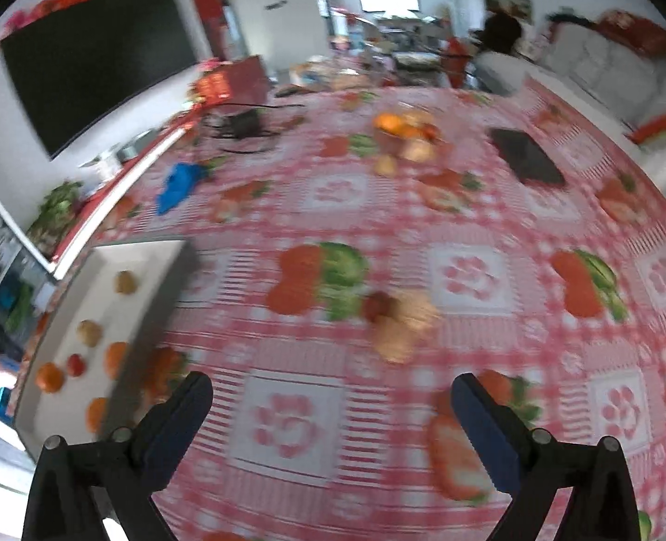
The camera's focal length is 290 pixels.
Operator: For this image, determine the depth of point (440,270). Use centimetres. Tell me briefly.
Robot: Point (440,270) sits about 22.1 centimeters away.
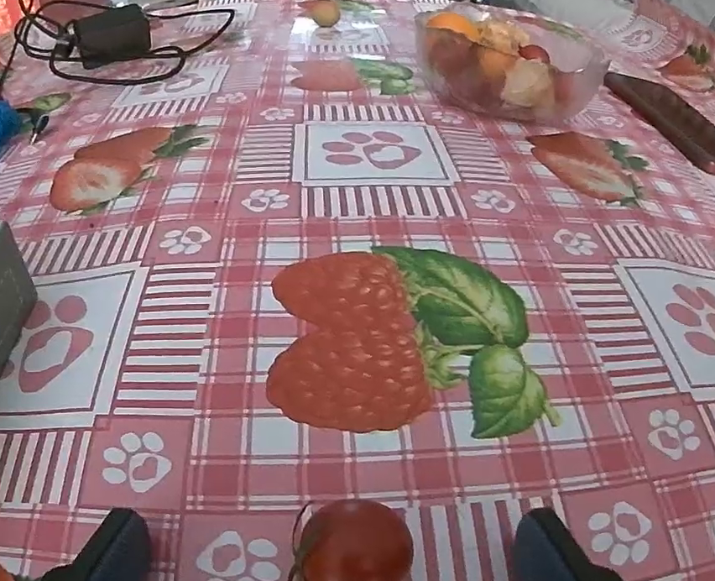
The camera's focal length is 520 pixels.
Operator: For this image, determine the depth of point (606,417). Use centimetres. Tell me briefly.
Robot: Point (606,417) sits about 13.8 centimeters away.
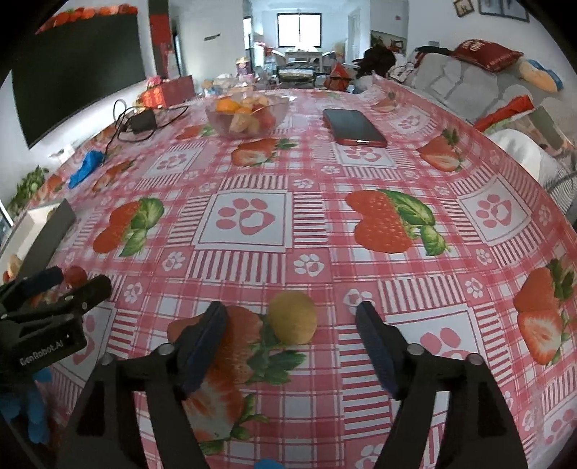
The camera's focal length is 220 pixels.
Operator: For this image, determine the depth of point (171,268). Use centimetres. Tell me briefly.
Robot: Point (171,268) sits about 14.3 centimeters away.
